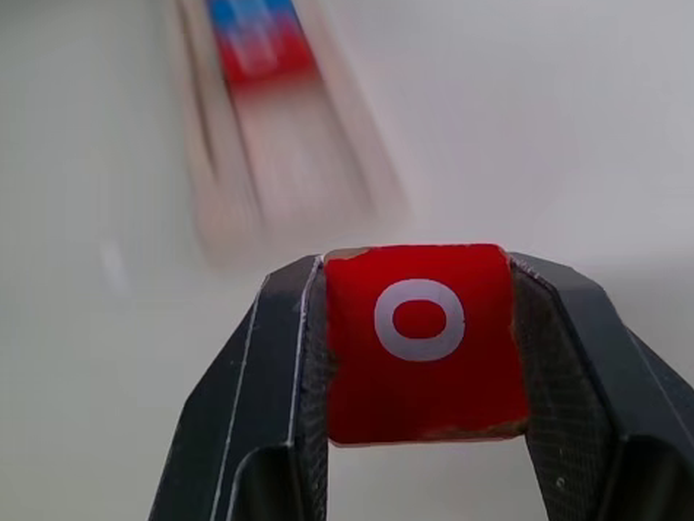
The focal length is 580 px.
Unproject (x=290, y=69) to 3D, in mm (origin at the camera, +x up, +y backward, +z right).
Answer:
(68, -202, -20)

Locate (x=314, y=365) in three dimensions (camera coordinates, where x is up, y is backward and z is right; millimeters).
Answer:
(-14, -75, -4)

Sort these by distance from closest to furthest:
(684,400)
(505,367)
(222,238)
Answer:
(684,400) < (505,367) < (222,238)

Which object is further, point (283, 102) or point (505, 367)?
point (283, 102)

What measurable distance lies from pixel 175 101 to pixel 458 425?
16.7 centimetres

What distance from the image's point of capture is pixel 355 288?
97 mm

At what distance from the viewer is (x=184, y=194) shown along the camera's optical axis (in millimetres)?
185

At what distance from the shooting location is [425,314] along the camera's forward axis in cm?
9.4

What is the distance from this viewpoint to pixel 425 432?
90 millimetres

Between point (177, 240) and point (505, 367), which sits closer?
point (505, 367)

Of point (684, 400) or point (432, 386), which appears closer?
point (684, 400)

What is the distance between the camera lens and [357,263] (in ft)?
0.319

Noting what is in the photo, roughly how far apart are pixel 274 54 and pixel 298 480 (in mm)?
175

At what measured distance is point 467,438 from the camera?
0.091 metres

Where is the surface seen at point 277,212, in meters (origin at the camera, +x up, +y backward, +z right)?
(0.015, -0.176, -0.021)

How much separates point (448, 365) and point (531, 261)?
0.022 m

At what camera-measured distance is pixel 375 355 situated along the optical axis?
93mm

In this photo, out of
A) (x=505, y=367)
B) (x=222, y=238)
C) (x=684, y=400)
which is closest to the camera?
(x=684, y=400)

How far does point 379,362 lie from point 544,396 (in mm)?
27

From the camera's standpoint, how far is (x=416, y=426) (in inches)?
3.56

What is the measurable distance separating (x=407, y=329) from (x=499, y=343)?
0.015m

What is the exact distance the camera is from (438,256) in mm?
97
